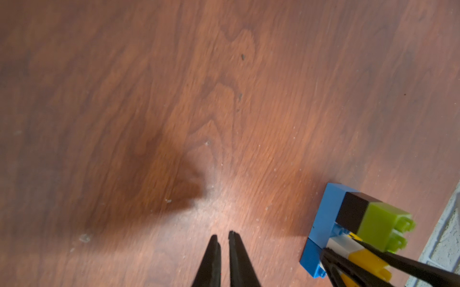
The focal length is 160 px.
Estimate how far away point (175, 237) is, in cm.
10.8
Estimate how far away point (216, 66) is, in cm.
9.3
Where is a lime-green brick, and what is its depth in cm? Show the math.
Pixel: (385, 223)
Opposite edges: (377, 248), (395, 207)
Size in pixels = √((395 - 377)² + (248 - 207)²) = 45 px
True size ≈ 3.7 cm
Distance = focal length · true size / size in pixels = 160 · 3.7 / 45 = 13.2 cm
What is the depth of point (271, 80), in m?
0.11
